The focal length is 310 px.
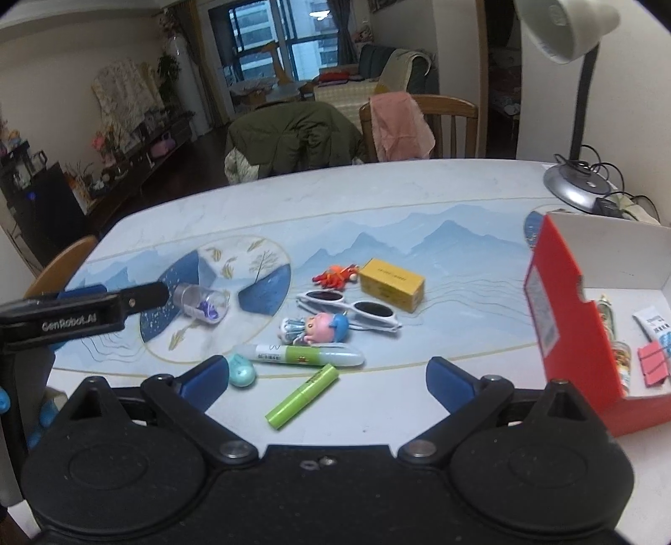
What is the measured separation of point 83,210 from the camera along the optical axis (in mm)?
1989

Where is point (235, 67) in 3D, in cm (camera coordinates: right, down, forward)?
(-144.3, -335.6, 376.1)

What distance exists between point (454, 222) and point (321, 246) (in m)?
0.206

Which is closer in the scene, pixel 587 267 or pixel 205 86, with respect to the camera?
pixel 587 267

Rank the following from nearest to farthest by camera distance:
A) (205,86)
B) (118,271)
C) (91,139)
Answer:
(118,271) < (91,139) < (205,86)

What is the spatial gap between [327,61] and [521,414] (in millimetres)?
4985

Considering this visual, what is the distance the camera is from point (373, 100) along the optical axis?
0.969 meters

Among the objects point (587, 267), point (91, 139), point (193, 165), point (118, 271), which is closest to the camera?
point (587, 267)

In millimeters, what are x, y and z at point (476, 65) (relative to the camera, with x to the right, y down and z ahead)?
(952, -1450, 1493)

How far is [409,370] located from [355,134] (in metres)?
1.077

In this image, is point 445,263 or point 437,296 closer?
point 437,296

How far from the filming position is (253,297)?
401mm

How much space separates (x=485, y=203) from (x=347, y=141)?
31.70 inches

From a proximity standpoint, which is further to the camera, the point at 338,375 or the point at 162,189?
the point at 162,189

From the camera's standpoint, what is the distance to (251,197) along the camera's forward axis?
0.602m

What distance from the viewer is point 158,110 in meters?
3.173

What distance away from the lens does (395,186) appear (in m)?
0.544

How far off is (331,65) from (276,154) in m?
3.720

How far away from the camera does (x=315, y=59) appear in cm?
373.2

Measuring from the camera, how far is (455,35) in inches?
53.76

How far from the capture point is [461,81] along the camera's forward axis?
5.222 ft

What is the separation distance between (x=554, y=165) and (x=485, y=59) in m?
1.596

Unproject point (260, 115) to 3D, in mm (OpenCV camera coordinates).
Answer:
(-290, -713, 1141)
